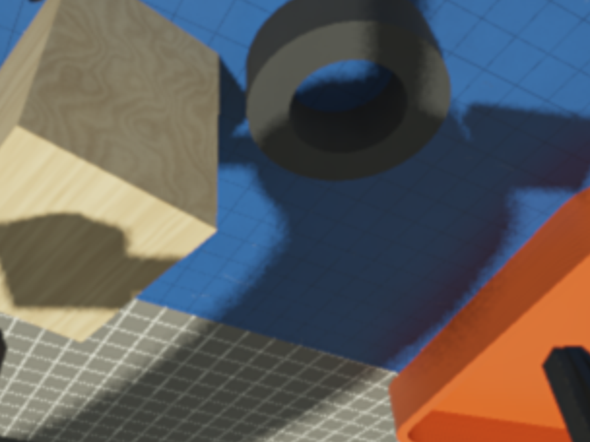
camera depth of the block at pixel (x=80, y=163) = 12 centimetres
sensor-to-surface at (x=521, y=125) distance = 21 centimetres
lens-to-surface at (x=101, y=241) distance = 14 centimetres
